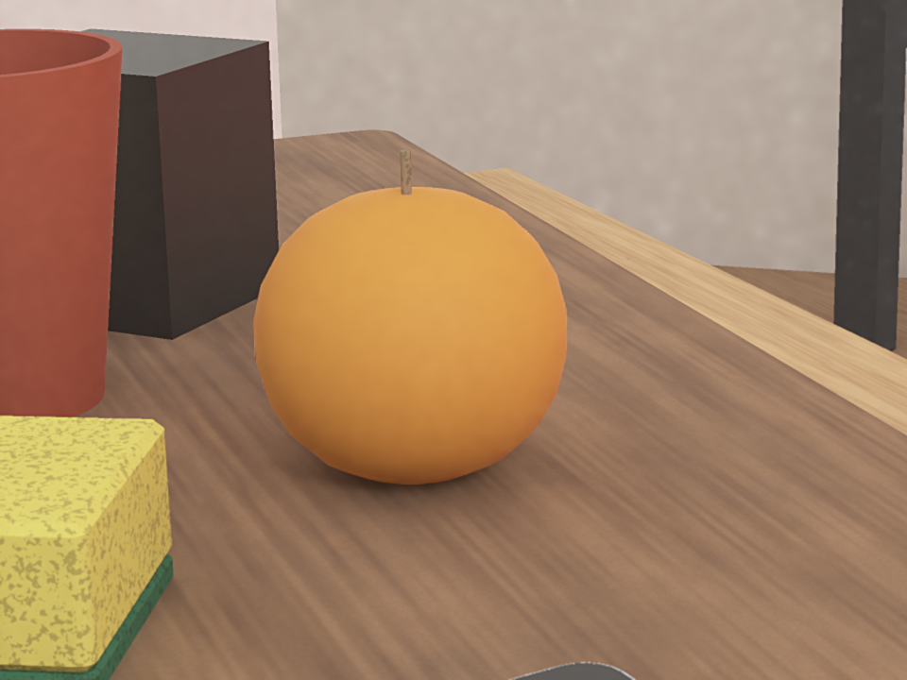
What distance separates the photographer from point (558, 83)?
10.666 ft

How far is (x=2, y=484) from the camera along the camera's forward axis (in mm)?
448

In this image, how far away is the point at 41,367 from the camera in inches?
23.01

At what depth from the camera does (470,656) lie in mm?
453

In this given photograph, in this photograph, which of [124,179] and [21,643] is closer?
[21,643]

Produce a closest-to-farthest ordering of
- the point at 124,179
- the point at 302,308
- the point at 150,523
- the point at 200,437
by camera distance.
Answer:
the point at 150,523, the point at 302,308, the point at 200,437, the point at 124,179

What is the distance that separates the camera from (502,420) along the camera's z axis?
0.521 metres

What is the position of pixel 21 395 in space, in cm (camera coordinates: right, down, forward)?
(-11.0, 1.4, 58.5)

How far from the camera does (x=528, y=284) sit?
0.522 meters

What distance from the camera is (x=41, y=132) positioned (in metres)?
0.561

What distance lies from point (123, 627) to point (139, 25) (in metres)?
0.676

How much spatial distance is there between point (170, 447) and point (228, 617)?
0.107m

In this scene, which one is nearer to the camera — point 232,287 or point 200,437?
point 200,437

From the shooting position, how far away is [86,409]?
600 mm

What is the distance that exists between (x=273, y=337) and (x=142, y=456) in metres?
0.066

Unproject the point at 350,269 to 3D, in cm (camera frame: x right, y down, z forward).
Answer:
(-2.3, -1.6, 51.3)

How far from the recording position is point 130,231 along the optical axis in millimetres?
655

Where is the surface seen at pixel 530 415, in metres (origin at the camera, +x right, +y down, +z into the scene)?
(0.018, 0.017, 0.528)

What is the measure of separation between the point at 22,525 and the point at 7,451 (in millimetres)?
40

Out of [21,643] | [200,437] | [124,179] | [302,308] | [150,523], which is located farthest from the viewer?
[124,179]

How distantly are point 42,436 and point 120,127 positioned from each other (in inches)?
7.51

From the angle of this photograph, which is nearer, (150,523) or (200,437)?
(150,523)

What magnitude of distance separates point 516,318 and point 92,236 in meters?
0.128
